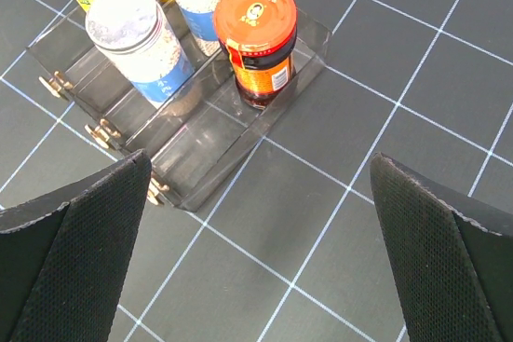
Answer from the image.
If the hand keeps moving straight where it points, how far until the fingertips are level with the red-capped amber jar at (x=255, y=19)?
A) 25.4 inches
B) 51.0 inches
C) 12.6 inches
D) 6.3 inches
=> D) 6.3 inches
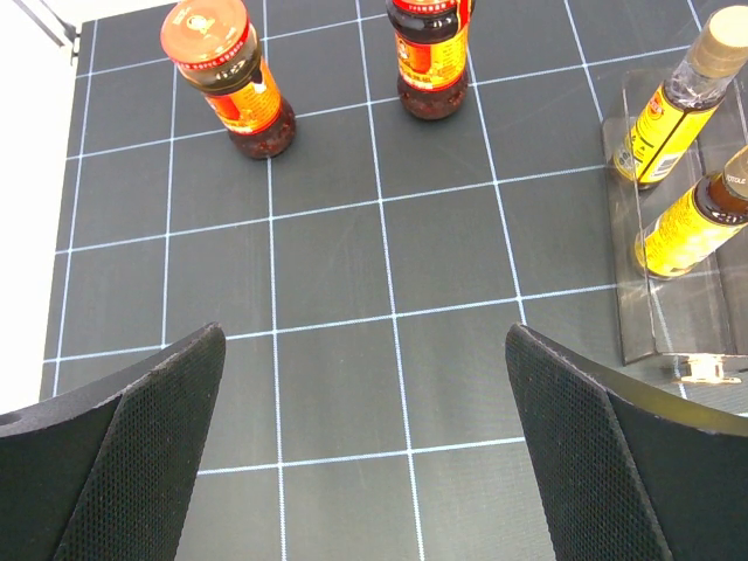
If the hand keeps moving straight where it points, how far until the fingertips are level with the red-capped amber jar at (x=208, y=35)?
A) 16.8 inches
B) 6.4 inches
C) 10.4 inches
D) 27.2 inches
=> C) 10.4 inches
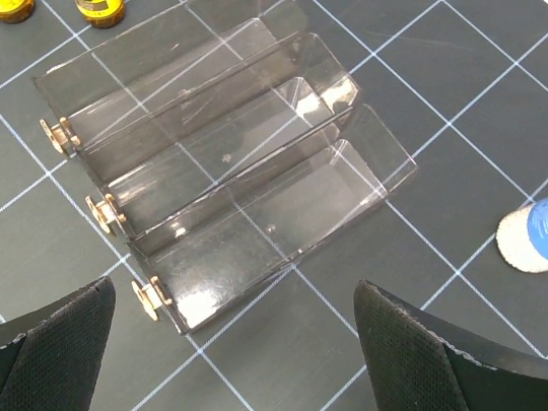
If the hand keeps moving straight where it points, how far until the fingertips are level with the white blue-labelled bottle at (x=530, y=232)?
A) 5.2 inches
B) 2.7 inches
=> A) 5.2 inches
